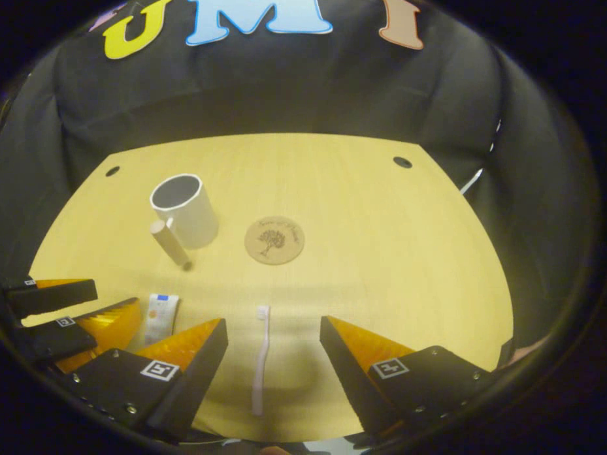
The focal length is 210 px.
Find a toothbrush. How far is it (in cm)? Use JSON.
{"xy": [262, 315], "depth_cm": 24.7}
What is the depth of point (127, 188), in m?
0.445
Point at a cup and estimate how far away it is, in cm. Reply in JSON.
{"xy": [184, 228], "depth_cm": 27.8}
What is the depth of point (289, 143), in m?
0.557
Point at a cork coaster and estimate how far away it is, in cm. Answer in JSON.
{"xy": [274, 240], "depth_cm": 33.0}
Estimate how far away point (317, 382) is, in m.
0.182
